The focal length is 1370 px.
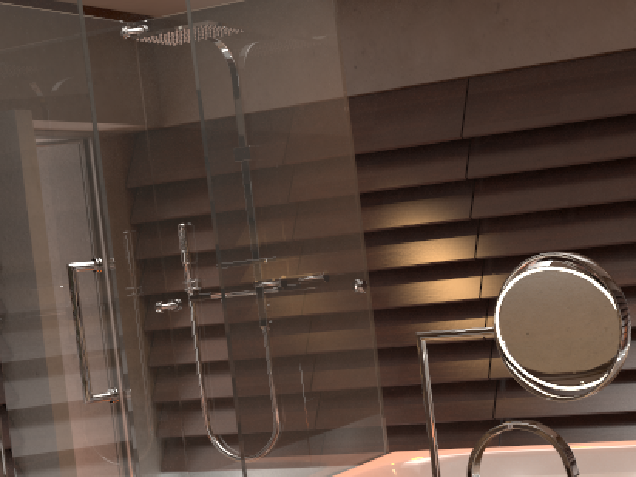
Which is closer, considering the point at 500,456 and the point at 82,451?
the point at 82,451

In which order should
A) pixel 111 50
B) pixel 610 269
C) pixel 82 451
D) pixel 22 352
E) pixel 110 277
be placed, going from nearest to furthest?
pixel 110 277
pixel 82 451
pixel 22 352
pixel 111 50
pixel 610 269

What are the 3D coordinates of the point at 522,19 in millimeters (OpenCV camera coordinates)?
(940, -1009, 6276)

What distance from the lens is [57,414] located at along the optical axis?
4.28 metres

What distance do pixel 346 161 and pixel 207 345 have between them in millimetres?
944

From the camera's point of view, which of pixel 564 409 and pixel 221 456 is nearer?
pixel 221 456

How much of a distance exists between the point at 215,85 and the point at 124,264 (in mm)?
1170

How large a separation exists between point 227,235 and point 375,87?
8.63 ft

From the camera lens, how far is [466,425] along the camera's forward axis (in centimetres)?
652

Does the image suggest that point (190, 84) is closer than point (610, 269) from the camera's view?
Yes

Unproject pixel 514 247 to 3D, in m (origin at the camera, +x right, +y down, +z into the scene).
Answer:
(0.91, 0.04, 6.27)

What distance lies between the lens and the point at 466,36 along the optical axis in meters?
6.42

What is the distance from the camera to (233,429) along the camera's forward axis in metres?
5.25

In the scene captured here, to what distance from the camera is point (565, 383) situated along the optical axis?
1683 millimetres

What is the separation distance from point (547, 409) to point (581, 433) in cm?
19

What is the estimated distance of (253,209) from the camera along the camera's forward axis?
171 inches

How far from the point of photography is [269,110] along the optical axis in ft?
14.7

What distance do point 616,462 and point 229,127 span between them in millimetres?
1645

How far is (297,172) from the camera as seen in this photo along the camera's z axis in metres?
4.60

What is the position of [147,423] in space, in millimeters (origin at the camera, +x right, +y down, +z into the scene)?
(-630, 693, 5197)

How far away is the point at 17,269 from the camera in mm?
4422

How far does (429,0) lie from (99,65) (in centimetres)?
193

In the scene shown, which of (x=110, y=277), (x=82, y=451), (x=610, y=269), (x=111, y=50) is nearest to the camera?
(x=110, y=277)
